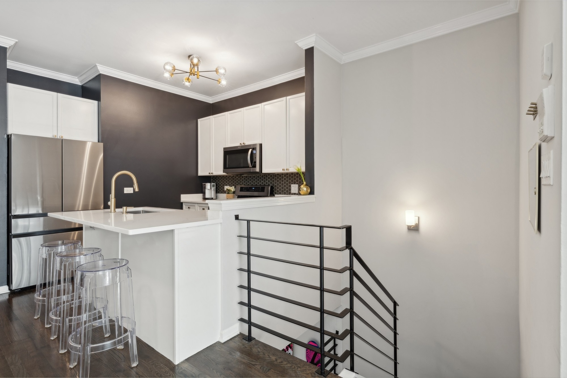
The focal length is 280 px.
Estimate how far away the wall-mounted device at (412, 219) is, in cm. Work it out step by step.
Edge pixels: (411, 210), (411, 229)
True span ≈ 21.2 cm
Span in the image = 229 - 210 = 19 px
Depth = focal length * true span / span in the image = 280 * 21.2 / 19 = 312.4 cm
